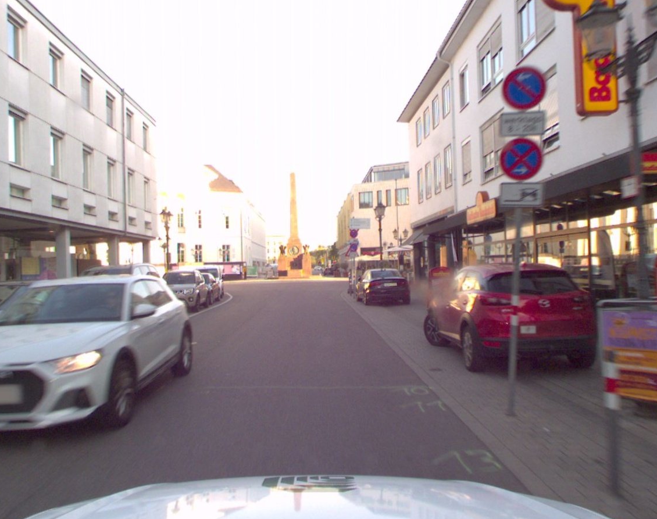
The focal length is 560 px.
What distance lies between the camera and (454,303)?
9.12 meters

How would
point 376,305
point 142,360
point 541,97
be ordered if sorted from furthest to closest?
point 376,305, point 142,360, point 541,97

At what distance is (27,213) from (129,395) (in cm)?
1756

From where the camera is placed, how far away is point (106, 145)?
28359 millimetres

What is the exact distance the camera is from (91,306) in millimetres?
7373

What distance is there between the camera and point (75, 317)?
239 inches

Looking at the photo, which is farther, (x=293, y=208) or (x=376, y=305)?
(x=293, y=208)

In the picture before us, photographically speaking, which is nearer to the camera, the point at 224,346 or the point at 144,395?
the point at 144,395

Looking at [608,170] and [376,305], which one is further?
[376,305]

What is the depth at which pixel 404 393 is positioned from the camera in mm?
6757

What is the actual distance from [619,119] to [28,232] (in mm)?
23012

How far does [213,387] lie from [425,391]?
265cm

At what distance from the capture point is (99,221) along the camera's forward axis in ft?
89.2

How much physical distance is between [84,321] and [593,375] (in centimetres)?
484

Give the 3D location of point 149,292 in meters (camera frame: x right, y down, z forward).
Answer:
(-2.30, 0.42, 7.05)

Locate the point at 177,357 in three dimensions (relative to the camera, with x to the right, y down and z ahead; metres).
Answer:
(-2.03, 1.29, 7.36)

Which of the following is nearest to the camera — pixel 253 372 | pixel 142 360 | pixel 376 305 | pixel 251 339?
pixel 142 360

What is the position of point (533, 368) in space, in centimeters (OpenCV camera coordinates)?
(292, 155, 830)

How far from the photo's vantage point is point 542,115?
5.46 metres

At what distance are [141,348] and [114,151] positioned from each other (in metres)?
26.2

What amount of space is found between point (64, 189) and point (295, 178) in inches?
1563

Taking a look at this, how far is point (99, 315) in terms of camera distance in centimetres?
604

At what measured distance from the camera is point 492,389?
692cm
